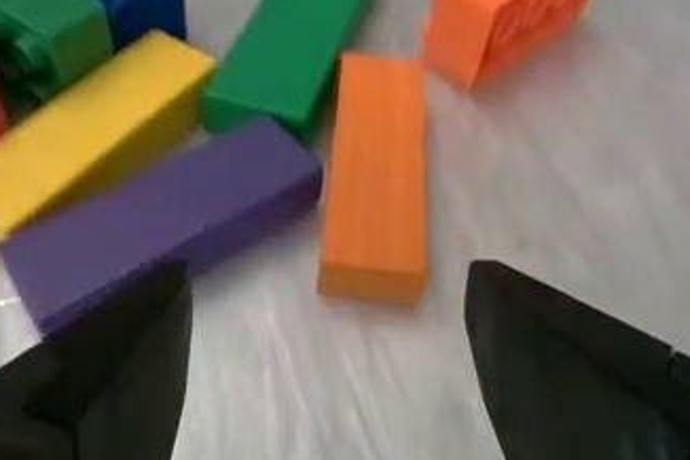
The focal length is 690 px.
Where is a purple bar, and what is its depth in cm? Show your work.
Pixel: (233, 189)
Endpoints: (19, 295), (313, 153)
Apparent size = sqrt((313 - 19)^2 + (295 - 153)^2) = 326 px
Real size ≈ 7.6 cm
Distance from the camera = focal length * real size / apparent size = 690 * 7.6 / 326 = 16.1 cm
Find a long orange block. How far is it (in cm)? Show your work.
Pixel: (375, 234)
Endpoints: (329, 173), (426, 182)
Apparent size = sqrt((426 - 329)^2 + (182 - 173)^2) = 97 px
Real size ≈ 2.4 cm
Distance from the camera = focal length * real size / apparent size = 690 * 2.4 / 97 = 17.1 cm
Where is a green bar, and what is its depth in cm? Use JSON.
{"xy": [276, 73], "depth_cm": 19.2}
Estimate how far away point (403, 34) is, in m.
0.230
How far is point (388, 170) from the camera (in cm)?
16.9
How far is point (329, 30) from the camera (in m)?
0.203
